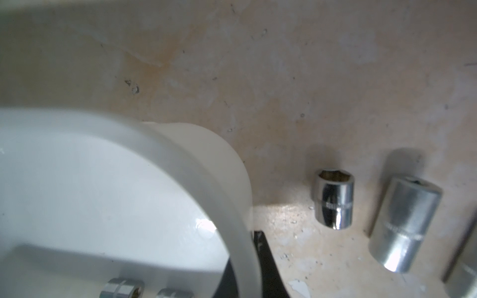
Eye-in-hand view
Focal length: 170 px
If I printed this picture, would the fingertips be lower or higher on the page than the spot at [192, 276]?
Higher.
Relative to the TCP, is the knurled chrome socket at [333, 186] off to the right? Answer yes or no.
yes
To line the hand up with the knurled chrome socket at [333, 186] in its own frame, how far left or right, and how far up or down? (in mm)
45mm right, 32mm up.
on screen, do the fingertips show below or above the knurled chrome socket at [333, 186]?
Below.
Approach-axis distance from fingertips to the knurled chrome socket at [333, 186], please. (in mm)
Roughly 5mm.
